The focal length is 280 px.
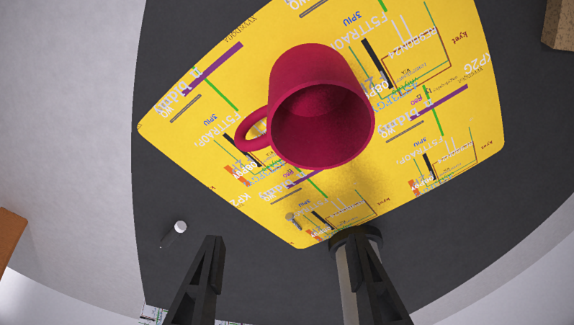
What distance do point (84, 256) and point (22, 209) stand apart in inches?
28.58

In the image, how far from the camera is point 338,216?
1.263 ft

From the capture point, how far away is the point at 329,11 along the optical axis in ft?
0.664

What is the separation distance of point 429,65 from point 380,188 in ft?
0.569

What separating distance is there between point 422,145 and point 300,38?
7.52 inches

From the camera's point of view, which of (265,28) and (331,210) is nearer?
(265,28)

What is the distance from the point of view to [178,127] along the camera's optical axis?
0.276 metres

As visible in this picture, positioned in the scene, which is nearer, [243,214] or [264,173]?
[264,173]

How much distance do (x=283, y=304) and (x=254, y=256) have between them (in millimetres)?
271

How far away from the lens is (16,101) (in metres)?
0.915

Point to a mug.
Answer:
(312, 111)

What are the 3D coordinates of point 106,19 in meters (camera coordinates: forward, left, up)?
(0.758, 0.655, 0.520)

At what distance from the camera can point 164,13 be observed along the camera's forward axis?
0.195 m

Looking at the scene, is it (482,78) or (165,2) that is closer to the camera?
(165,2)

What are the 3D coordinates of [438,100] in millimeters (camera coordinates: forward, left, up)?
(259, -162, 66)

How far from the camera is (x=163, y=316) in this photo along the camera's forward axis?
26.96 inches

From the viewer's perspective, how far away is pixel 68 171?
1250 mm

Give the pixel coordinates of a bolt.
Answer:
[291,217]

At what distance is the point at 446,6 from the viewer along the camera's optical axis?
19.2 cm
